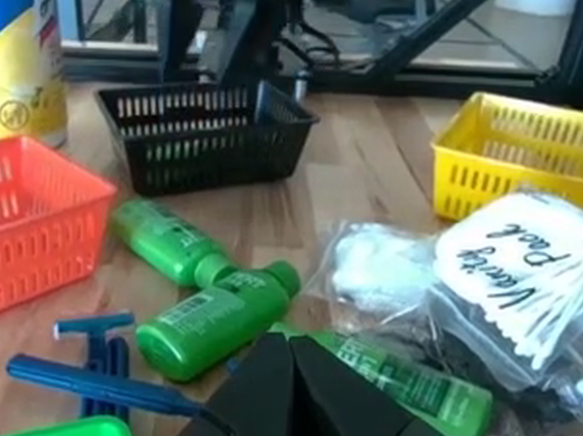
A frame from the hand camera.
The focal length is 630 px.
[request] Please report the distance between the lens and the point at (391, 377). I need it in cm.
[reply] 26.9
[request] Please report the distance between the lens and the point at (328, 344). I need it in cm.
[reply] 28.5
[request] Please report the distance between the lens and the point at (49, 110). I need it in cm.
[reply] 51.6
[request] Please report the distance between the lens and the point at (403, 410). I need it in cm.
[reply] 7.7
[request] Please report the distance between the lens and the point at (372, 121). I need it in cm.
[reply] 66.3
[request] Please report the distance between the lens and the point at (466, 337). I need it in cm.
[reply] 30.6
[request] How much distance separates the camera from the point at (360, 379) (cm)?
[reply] 8.7
